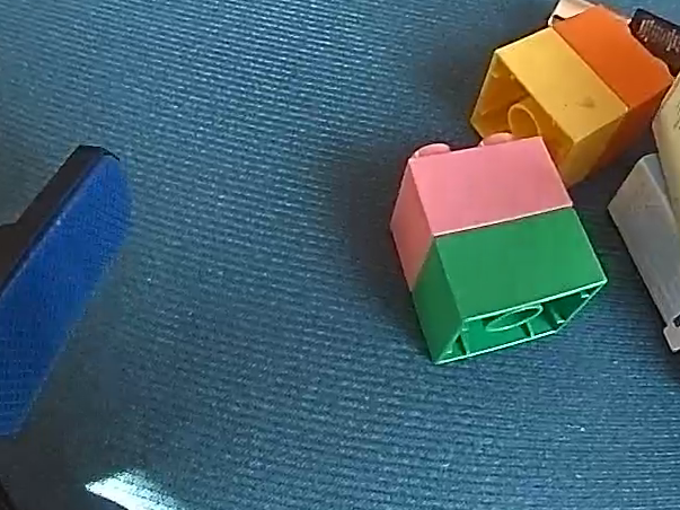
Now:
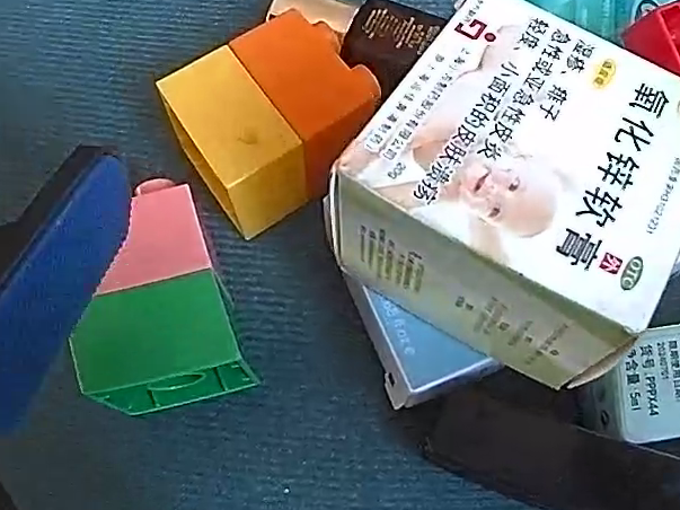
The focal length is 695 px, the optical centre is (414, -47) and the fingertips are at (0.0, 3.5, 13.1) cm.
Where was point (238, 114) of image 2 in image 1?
[575, 83]
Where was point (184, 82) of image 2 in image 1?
[522, 55]
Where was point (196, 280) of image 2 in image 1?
[562, 216]
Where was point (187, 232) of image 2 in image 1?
[546, 176]
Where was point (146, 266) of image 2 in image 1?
[509, 205]
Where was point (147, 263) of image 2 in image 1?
[510, 202]
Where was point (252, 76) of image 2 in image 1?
[578, 54]
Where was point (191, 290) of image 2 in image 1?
[559, 224]
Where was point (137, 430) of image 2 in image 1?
[438, 376]
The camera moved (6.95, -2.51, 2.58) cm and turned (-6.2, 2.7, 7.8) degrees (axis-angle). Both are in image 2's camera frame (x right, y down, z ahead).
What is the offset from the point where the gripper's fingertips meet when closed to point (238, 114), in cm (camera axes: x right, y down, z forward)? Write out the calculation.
Same point in image 1: (575, 83)
Lens distortion: small
With the camera's turn undone = (575, 83) rotated by (6.2, -2.7, -7.8) degrees = (550, -14)
Parallax in x = 550 − 238 = 312 px
Pixels from centre = 550 − 414 = 136 px
Depth = (focal length × move right − pixels from centre × move ahead) ÷ parallax = (695 × 6.95 − 136 × 2.58) ÷ 312 = (4830.25 − 350.88) ÷ 312 = 4479.37 ÷ 312 = 14.4 cm
Right of the camera ≈ -3.8 cm
Down from the camera ≈ 3.5 cm
Offset = (right, down, depth) − fingertips = (-3.8, 3.5, 14.4) − (0.0, 3.5, 13.1) = (-3.8, 0.0, 1.3) cm
Between the fingers? maybe
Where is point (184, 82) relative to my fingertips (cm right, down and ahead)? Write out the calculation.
Same point in image 1: (522, 55)
Lens distortion: small
With the camera's turn undone = (522, 55) rotated by (6.2, -2.7, -7.8) degrees = (495, -34)
Parallax in x = 495 − 184 = 311 px
Pixels from centre = 495 − 414 = 81 px
Depth = (focal length × move right − pixels from centre × move ahead) ÷ parallax = (695 × 6.95 − 81 × 2.58) ÷ 311 = (4830.25 − 208.98) ÷ 311 = 4621.27 ÷ 311 = 14.9 cm
Right of the camera ≈ -5.2 cm
Down from the camera ≈ 2.9 cm
Offset = (right, down, depth) − fingertips = (-5.2, 2.9, 14.9) − (0.0, 3.5, 13.1) = (-5.2, -0.6, 1.8) cm
Between the fingers? no
